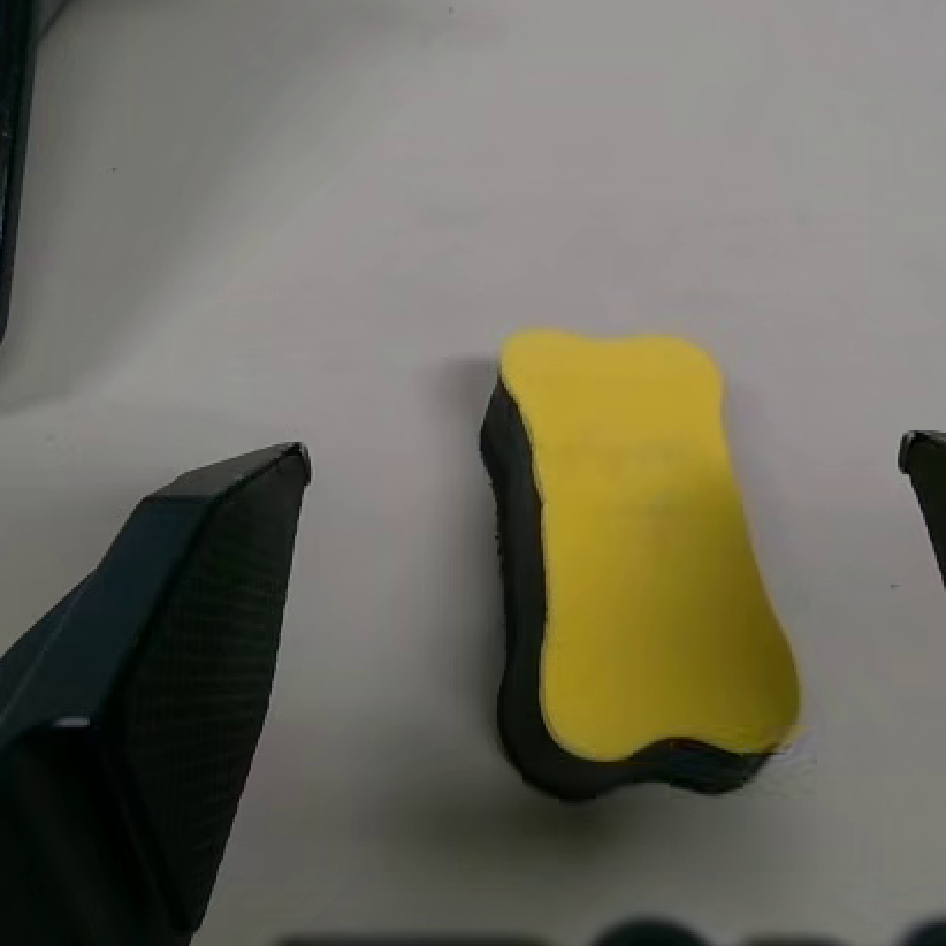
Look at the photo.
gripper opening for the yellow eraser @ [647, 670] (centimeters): 3.6
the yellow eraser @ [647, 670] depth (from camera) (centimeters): 11.5
